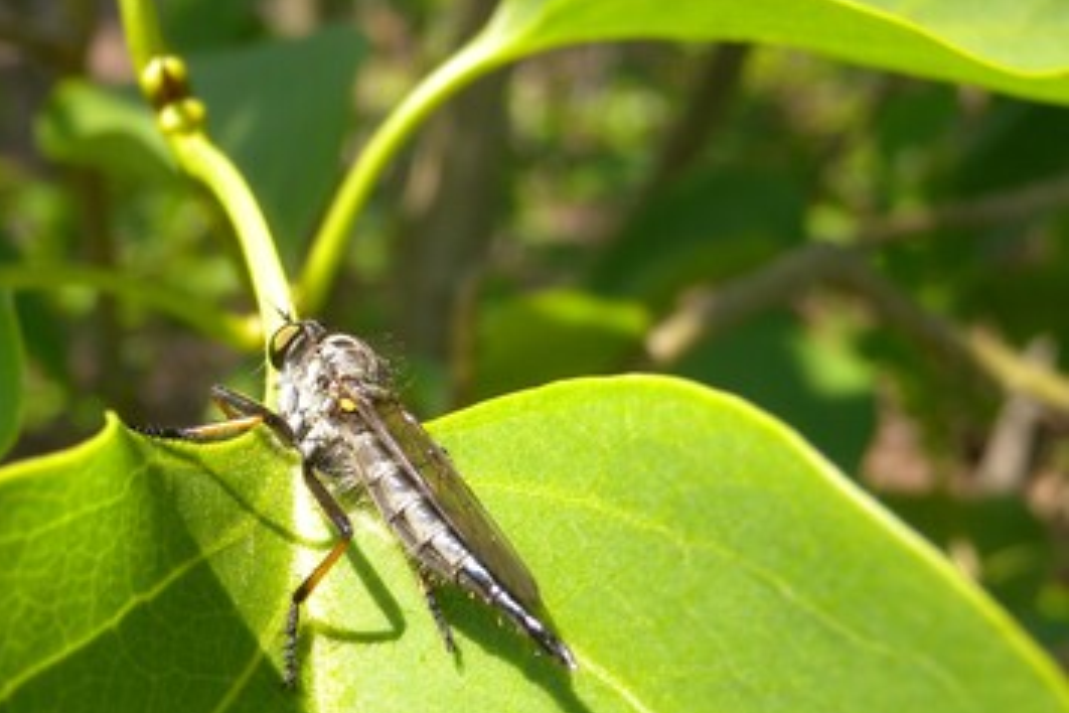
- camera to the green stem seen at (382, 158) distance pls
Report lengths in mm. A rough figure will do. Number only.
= 96
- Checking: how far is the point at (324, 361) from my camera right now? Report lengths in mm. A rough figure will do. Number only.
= 90
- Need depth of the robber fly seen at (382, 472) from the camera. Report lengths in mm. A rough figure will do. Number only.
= 84
